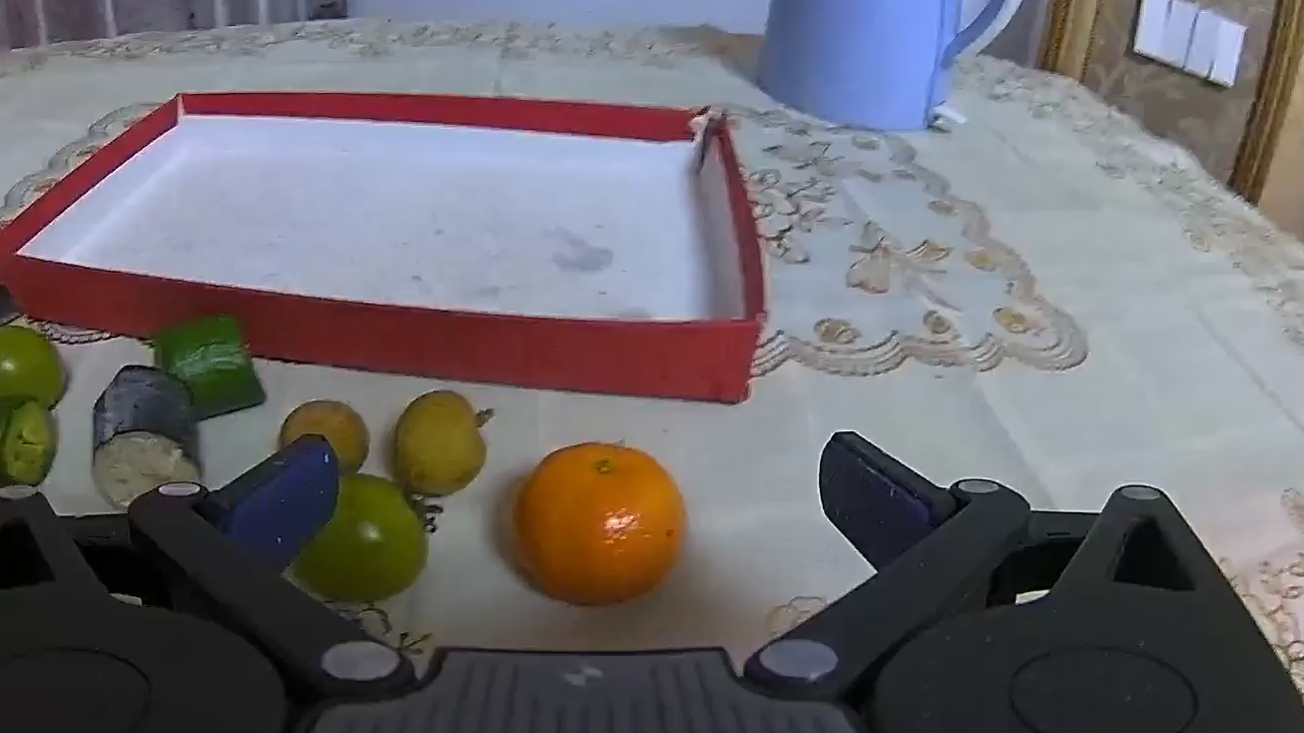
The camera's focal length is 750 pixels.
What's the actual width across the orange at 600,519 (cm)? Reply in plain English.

The orange at 600,519 has a width of 4.1 centimetres.

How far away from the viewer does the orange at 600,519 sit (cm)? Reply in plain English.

The depth of the orange at 600,519 is 16.4 centimetres.

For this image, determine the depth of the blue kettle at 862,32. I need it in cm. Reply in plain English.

From where the picture was taken, the blue kettle at 862,32 is about 47.5 centimetres away.

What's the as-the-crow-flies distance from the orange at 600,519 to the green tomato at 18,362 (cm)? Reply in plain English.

The estimated distance from the green tomato at 18,362 to the orange at 600,519 is 19.5 centimetres.

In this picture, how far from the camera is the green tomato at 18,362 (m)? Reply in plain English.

From where the picture was taken, the green tomato at 18,362 is about 0.195 metres away.

